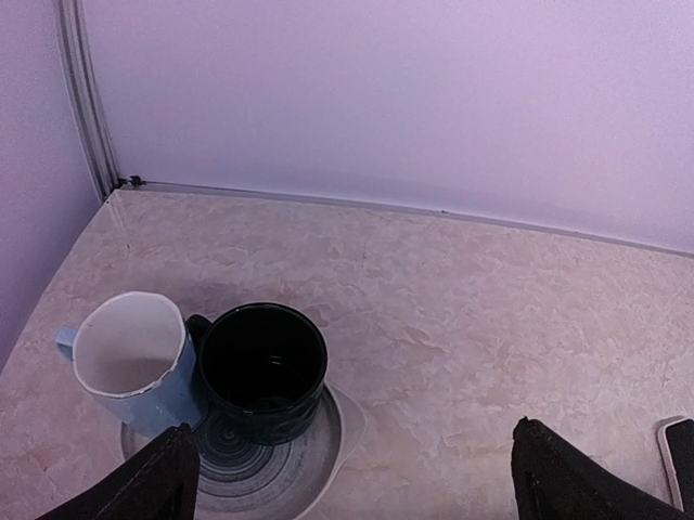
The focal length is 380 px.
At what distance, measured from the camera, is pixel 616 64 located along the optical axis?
1.232ft

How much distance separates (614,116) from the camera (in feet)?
1.41

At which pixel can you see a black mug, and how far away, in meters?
(262, 368), 0.310 meters

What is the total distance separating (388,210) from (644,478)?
1.577ft

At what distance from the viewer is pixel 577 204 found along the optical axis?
543 millimetres

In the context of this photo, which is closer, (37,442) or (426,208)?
(37,442)

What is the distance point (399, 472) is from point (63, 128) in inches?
23.36

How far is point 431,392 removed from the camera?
343 millimetres

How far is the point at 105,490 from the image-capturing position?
59 mm

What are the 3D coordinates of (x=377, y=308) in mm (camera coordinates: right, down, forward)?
(32, 51, 409)

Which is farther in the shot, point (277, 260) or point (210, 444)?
point (277, 260)

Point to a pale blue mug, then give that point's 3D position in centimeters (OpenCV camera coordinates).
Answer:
(131, 363), at (-16.5, 7.8, 25.3)

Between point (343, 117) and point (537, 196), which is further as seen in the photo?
point (537, 196)

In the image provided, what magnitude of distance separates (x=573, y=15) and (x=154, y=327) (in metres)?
0.55

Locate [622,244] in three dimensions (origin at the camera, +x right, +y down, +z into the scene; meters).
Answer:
(0.502, -0.030, 0.576)

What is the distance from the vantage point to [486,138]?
48.2 centimetres

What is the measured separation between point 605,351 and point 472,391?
20.1 cm

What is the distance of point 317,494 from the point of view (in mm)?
261

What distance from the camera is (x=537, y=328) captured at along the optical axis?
406 millimetres

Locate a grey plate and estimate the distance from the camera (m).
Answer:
[325,438], 0.292 m
